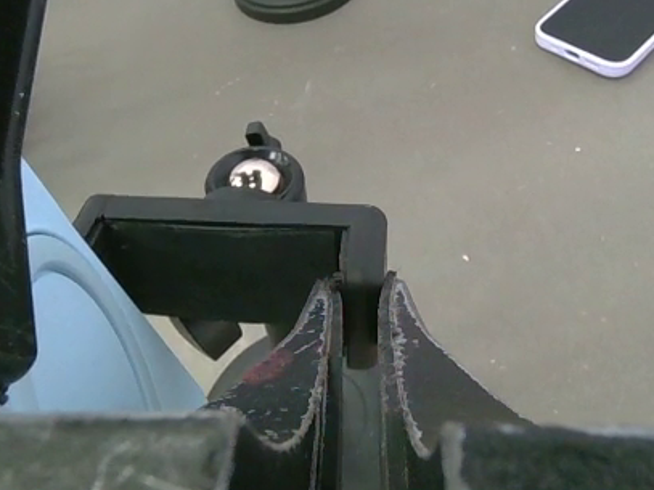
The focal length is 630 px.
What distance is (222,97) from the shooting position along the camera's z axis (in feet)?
1.53

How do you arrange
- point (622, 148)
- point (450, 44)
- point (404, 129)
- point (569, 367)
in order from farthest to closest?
point (450, 44) → point (404, 129) → point (622, 148) → point (569, 367)

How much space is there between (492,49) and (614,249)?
185 mm

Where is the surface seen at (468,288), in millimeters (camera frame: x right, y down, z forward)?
(78, 24, 344)

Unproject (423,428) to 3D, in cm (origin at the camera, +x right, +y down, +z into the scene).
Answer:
(1.1, 2.0, 7.0)

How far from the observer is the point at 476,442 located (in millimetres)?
34

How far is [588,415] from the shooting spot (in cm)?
29.4

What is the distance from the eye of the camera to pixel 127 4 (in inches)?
22.01

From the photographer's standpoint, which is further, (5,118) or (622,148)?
(622,148)

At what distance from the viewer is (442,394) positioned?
84 mm

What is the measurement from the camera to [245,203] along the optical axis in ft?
0.51

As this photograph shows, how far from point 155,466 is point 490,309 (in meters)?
0.32

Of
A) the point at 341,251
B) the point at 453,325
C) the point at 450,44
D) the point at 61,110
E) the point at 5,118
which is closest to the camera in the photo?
the point at 5,118

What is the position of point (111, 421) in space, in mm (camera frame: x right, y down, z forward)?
(-12, 10, 37)

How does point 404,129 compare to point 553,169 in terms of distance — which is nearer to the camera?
point 553,169

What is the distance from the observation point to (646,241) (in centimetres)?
33.7

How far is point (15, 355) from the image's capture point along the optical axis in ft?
0.23

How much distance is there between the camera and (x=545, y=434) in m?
0.03

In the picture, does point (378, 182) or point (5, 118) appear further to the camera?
point (378, 182)

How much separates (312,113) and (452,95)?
98 millimetres

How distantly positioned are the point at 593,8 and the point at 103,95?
374mm

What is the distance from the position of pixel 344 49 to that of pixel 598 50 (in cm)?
18.5

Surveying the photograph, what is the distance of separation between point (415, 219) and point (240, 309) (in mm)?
222
